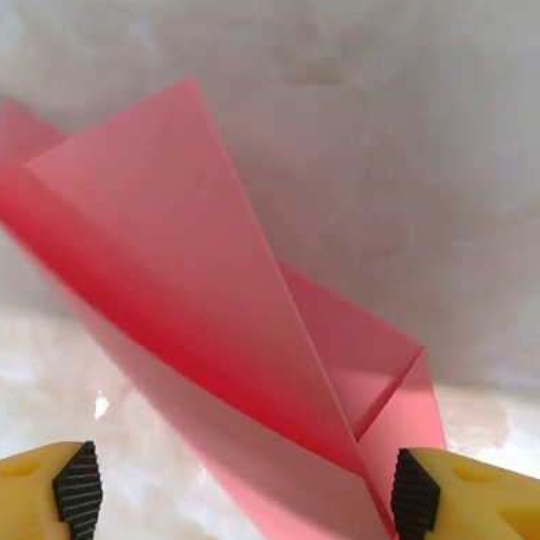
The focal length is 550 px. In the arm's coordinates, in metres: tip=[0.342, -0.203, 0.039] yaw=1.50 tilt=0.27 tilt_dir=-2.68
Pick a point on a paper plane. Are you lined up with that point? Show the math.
Paper plane: at (210, 282)
Going straight down, the gripper lands at: (262, 408)
Offset right in the image ≈ -0.011 m
Offset up in the image ≈ 0.027 m
Image right, in the arm's axes = (cos(yaw), sin(yaw)) = (cos(1.50), sin(1.50)) = (0.071, 0.997)
Image up, in the arm's axes = (-sin(yaw), cos(yaw)) = (-0.997, 0.071)
Move = offset right × image right + offset up × image up = -0.011 × (0.071, 0.997) + 0.027 × (-0.997, 0.071) = (-0.028, -0.009) m
Goal = tip + move = (0.342, -0.203) + (-0.028, -0.009) = (0.314, -0.212) m
Distance to move = √((-0.028)² + (-0.009)²) = 0.029 m
Lined up (within 0.02 m)? 0.029 ≥ 0.02, so no
